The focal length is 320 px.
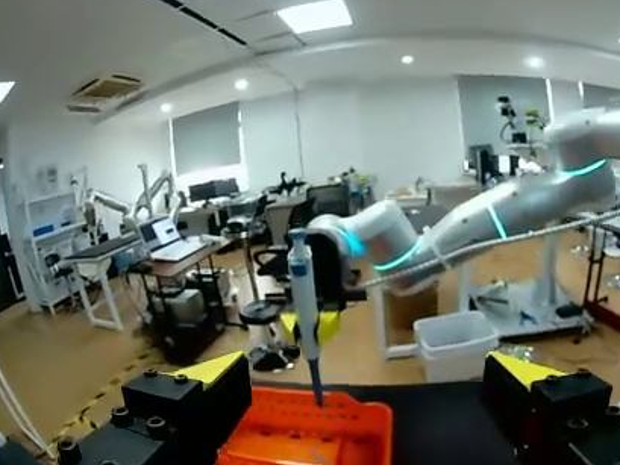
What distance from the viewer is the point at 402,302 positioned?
207.0 centimetres

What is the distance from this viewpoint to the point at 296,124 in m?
5.172

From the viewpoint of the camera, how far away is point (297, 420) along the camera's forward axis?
1.606ft

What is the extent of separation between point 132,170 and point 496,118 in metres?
6.320

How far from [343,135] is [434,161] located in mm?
1523

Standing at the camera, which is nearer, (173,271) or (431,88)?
(173,271)

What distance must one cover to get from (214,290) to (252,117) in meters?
3.641

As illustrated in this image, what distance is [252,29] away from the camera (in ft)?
8.824

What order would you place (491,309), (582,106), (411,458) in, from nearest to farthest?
(411,458)
(491,309)
(582,106)

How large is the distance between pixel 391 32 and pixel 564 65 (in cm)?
265.0

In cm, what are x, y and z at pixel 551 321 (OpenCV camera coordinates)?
(155.8, 59.7, 162.0)

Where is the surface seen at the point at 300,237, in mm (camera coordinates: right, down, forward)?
(-9, 5, 324)

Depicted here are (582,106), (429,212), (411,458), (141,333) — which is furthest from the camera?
(582,106)

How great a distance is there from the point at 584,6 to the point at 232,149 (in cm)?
553.5

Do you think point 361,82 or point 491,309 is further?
point 361,82

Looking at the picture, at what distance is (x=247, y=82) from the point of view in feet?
14.120

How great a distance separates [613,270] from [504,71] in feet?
11.252

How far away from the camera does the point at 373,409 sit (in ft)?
1.479

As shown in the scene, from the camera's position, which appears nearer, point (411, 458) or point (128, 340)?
point (411, 458)

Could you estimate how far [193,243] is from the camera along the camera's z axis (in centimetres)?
224.4

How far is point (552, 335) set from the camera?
5.286 feet

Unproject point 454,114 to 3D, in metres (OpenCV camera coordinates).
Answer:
(2.245, -1.933, 4.545)

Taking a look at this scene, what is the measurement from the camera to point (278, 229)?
12.646 feet
